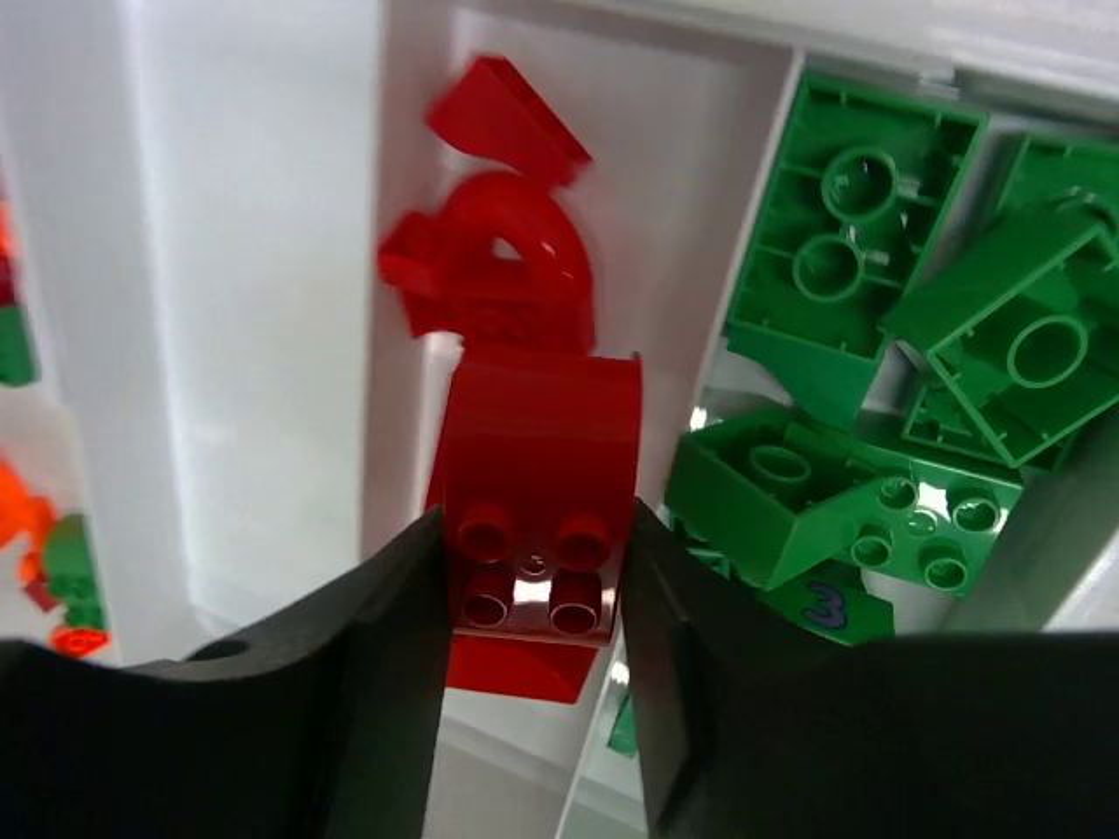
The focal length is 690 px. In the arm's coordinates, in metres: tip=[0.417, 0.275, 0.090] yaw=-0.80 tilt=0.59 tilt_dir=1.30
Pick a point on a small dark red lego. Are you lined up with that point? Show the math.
Small dark red lego: at (492, 114)
Spot straight below the gripper: (538, 513)
Error right in the image ≈ -0.018 m
Error up in the image ≈ 0.080 m
Image right, in the arm's axes = (cos(yaw), sin(yaw)) = (cos(-0.80), sin(-0.80)) = (0.697, -0.717)
Image up, in the arm's axes = (-sin(yaw), cos(yaw)) = (0.717, 0.697)
Move = error right × image right + error up × image up = -0.018 × (0.697, -0.717) + 0.080 × (0.717, 0.697) = (0.045, 0.069) m
New position = tip + move = (0.417, 0.275) + (0.045, 0.069) = (0.462, 0.344) m
Length of the move = √(0.045² + 0.069²) = 0.082 m
Lined up (within 0.02 m)? 0.082 ≥ 0.02, so no
